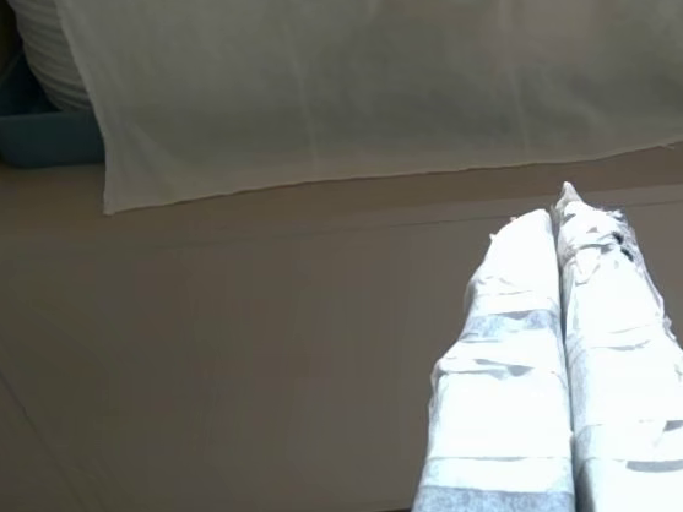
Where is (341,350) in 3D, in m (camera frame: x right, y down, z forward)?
(0.002, 0.073, 0.610)

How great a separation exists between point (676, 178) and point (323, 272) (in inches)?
9.96

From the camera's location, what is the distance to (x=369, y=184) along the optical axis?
55.0 cm

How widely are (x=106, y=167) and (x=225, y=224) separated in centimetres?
11.7

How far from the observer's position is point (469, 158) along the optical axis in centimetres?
54.9

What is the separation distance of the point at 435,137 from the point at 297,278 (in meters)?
0.138

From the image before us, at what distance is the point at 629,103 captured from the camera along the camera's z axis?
21.06 inches

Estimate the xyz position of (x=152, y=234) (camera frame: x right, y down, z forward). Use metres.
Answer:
(-0.119, -0.013, 0.546)

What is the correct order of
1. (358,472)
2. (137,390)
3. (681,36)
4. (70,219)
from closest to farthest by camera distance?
(681,36) < (70,219) < (137,390) < (358,472)

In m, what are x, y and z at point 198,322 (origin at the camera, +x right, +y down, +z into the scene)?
(-0.099, 0.049, 0.593)

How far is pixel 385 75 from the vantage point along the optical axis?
55.2cm

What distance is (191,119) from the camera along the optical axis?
22.38 inches

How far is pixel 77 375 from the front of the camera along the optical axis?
629 millimetres

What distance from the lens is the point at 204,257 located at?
0.555 m

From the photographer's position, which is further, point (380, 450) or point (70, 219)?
point (380, 450)

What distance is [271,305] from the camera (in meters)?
0.581

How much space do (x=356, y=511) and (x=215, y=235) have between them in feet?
1.102

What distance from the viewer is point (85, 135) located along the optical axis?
0.598 metres

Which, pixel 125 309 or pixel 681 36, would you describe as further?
pixel 125 309

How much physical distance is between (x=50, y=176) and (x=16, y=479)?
273 mm

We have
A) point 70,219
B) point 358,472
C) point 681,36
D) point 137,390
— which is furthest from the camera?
point 358,472

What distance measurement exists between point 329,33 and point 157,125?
134 millimetres

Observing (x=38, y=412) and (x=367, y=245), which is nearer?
(x=367, y=245)
